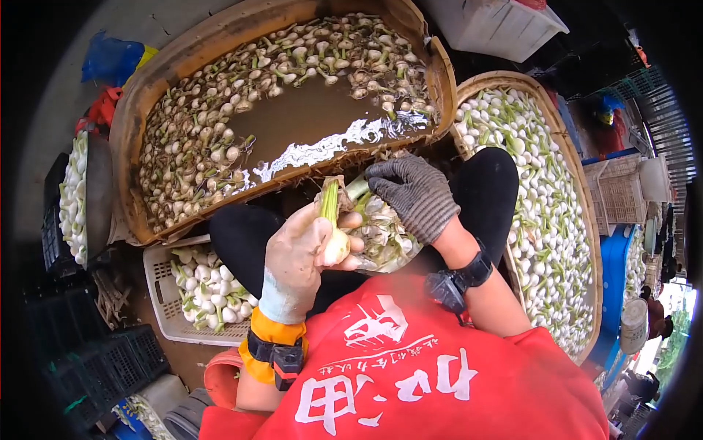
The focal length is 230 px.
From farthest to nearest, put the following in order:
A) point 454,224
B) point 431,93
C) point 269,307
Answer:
point 431,93
point 454,224
point 269,307

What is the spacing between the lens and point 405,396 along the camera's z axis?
6.33 inches

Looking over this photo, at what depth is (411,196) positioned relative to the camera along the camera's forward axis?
10.16 inches

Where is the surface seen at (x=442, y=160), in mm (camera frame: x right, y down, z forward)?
(340, -289, 825)

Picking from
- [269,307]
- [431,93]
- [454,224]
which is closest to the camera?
[269,307]

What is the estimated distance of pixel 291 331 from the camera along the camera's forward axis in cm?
24.4

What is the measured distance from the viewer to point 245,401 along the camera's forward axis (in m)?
0.228

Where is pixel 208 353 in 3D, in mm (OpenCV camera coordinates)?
(-715, 578, 796)

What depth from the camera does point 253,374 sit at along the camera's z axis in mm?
229

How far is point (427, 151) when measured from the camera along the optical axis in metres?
0.811

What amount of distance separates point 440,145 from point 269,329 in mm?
877

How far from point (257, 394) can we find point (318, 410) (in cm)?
14.8

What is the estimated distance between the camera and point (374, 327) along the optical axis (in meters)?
0.278

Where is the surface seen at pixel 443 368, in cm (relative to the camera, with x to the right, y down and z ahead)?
(8.2, 12.9, 17.8)

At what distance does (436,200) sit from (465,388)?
198 mm

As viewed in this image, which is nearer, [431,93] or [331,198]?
[331,198]

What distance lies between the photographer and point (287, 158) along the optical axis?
597 mm

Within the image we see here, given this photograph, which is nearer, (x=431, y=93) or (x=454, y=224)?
(x=454, y=224)

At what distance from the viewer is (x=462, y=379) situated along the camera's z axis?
0.159 m

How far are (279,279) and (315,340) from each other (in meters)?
0.117

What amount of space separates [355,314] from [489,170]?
1.188 ft

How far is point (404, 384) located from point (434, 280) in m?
0.127
